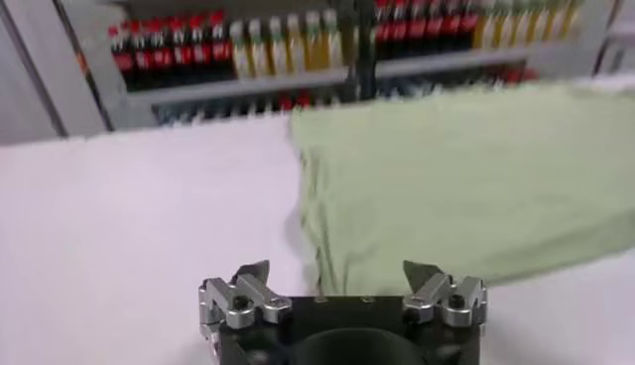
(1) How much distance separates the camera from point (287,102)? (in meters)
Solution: 1.333 meters
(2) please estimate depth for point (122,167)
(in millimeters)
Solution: 437 millimeters
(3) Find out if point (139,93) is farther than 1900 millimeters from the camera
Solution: no
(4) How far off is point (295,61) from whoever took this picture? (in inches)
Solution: 48.1 inches
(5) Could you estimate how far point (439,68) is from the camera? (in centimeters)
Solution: 129.1 centimeters
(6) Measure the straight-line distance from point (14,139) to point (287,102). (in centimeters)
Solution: 173.1 centimeters
